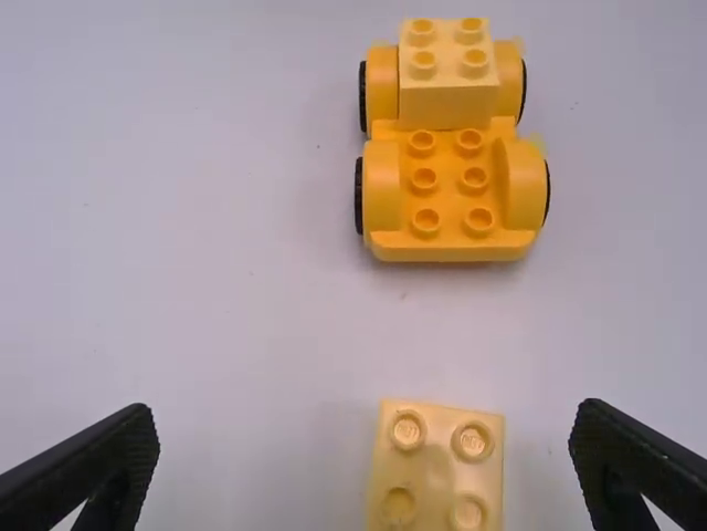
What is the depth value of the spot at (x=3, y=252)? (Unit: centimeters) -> The spot at (x=3, y=252) sits about 16.5 cm away.
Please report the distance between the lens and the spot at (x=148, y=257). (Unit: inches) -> Depth: 6.3 in.
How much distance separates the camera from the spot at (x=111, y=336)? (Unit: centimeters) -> About 14.6 cm.
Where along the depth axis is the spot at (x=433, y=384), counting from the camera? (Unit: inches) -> About 5.2 in from the camera.
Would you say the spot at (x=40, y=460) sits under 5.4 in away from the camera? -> Yes.
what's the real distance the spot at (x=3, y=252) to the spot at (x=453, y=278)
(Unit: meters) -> I'd say 0.171 m.
